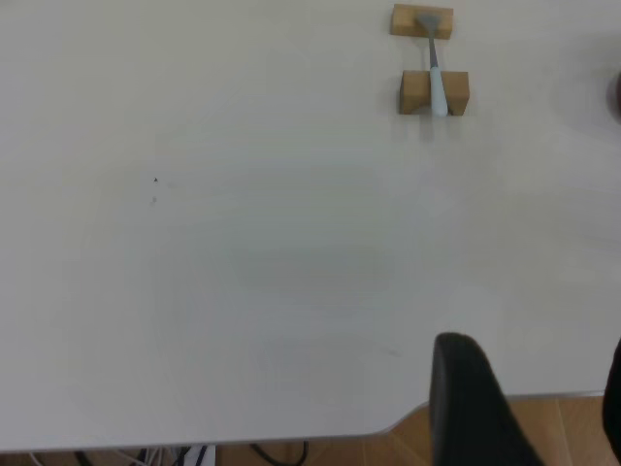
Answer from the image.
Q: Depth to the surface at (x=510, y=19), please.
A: Approx. 24.5 in.
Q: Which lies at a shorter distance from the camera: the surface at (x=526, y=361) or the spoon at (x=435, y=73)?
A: The surface at (x=526, y=361).
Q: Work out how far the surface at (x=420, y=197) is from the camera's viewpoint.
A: Approx. 21.2 in.
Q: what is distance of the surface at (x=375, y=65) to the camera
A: Approx. 23.7 in.
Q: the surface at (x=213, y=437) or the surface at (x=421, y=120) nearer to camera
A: The surface at (x=213, y=437).
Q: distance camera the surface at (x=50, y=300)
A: Approx. 19.8 in.
